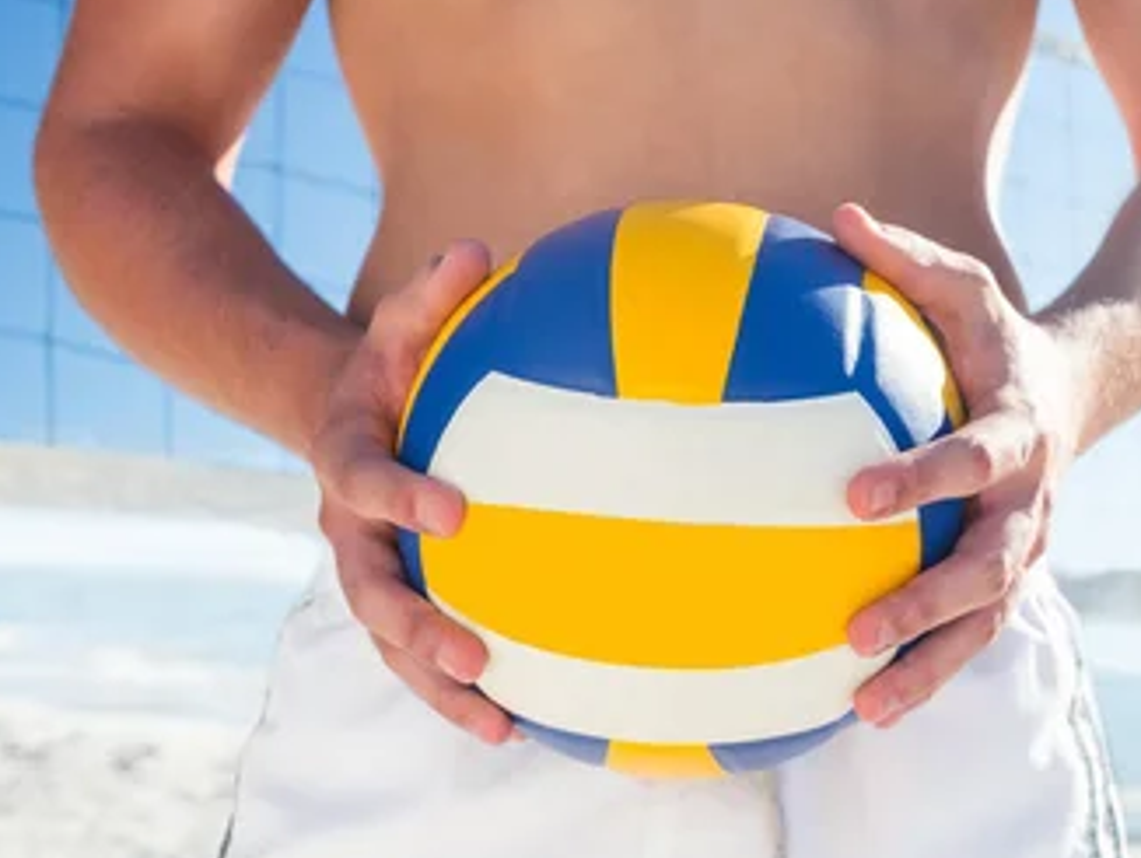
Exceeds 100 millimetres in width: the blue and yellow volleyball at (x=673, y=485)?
Yes.
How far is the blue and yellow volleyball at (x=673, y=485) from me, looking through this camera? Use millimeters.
922
